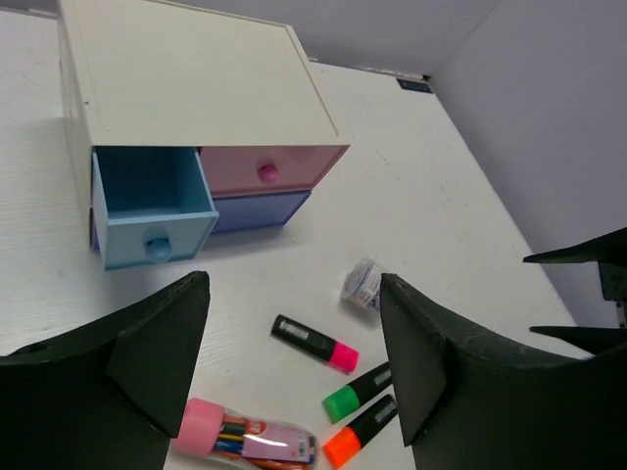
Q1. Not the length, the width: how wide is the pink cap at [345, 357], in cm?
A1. 3.0 centimeters

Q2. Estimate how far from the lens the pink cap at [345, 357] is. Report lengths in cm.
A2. 43.2 centimeters

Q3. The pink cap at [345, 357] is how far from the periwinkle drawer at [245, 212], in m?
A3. 0.197 meters

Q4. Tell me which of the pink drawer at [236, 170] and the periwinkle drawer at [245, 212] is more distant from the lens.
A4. The periwinkle drawer

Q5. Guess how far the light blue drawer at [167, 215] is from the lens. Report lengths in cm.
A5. 26.5 centimeters

